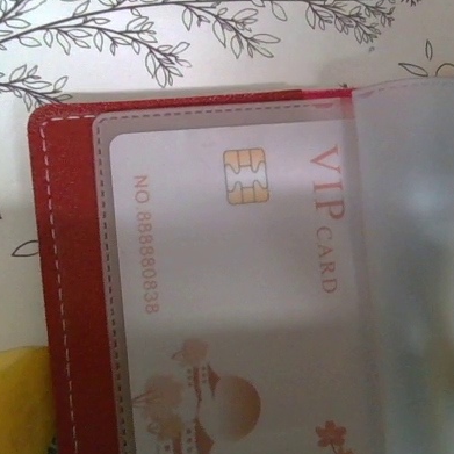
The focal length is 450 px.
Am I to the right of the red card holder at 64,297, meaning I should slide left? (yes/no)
Yes
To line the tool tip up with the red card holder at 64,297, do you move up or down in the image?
Up
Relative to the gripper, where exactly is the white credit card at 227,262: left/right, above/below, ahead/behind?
Left 1 cm / up 2 cm / forward 1 cm
